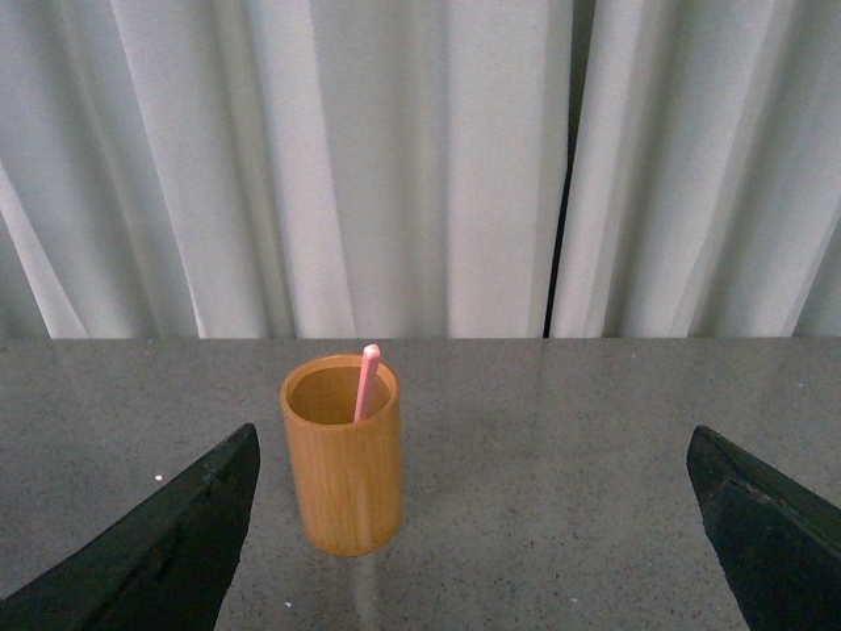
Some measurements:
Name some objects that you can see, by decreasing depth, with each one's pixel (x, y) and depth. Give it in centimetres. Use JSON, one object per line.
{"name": "white curtain", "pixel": [221, 168], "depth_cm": 56.3}
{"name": "orange cup", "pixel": [347, 475], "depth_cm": 34.8}
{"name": "pink stick", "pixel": [371, 355], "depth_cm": 27.0}

